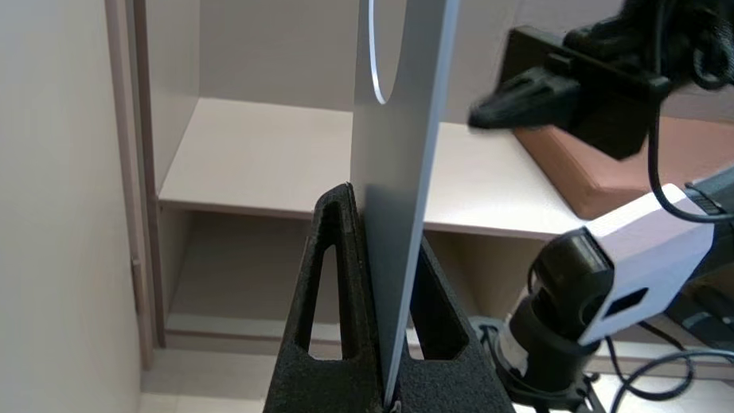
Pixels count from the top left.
(1) distance the spot at 247,301 and the spot at 169,343
Measure in cm. Roughly is fine.
Solution: They're about 20 cm apart.
(2) Need the farther of the spot at 52,34 and the spot at 275,6 from the camera.
Solution: The more distant is the spot at 275,6.
(3) I need to know if the spot at 247,301 is closer than 300 cm to the camera. Return a boolean.
Solution: true
(4) What distance is the spot at 487,248 from the camera at? Measure in cm. Roughly is fine.
Solution: The depth is 137 cm.
